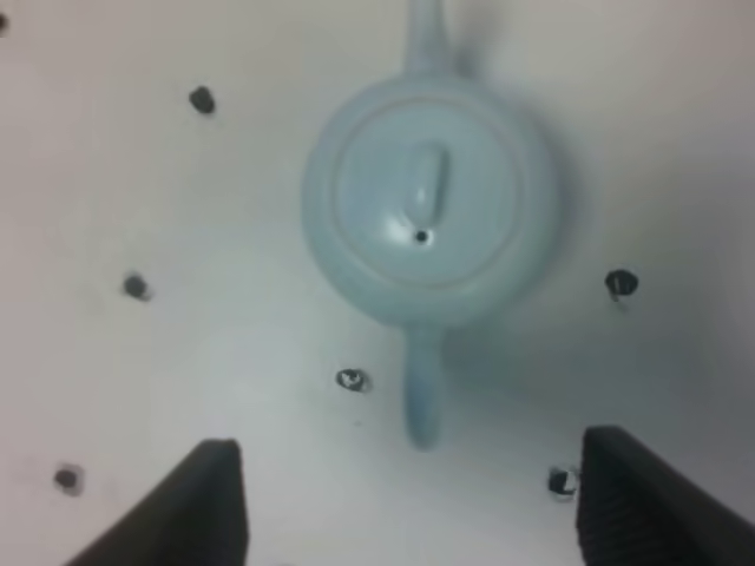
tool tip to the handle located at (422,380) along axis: 12 centimetres.
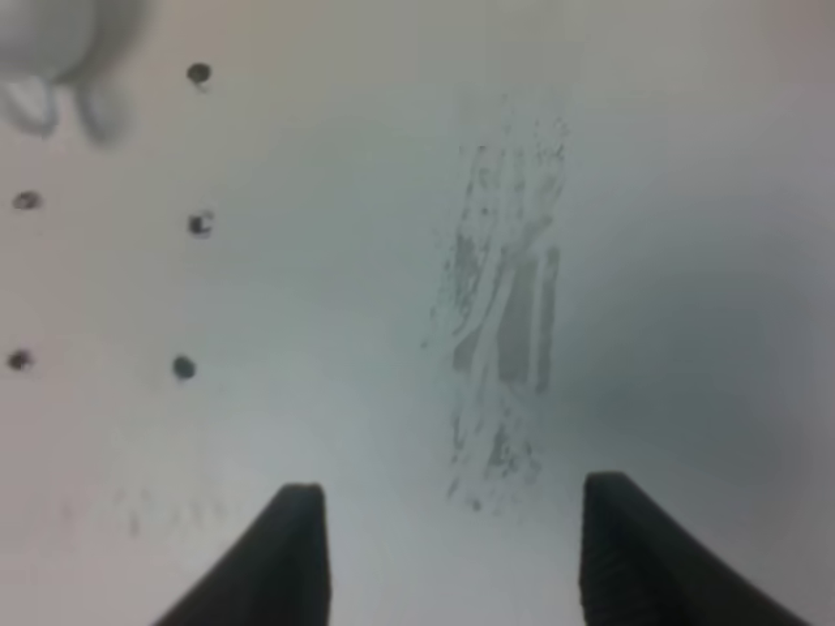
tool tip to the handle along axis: 28 centimetres.
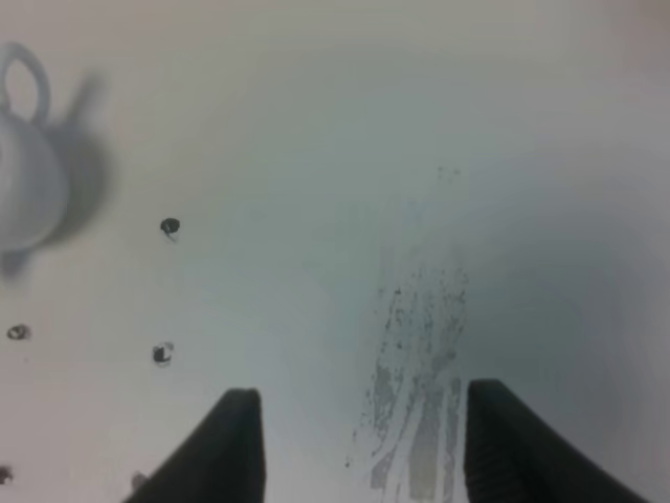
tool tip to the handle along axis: 30 centimetres.
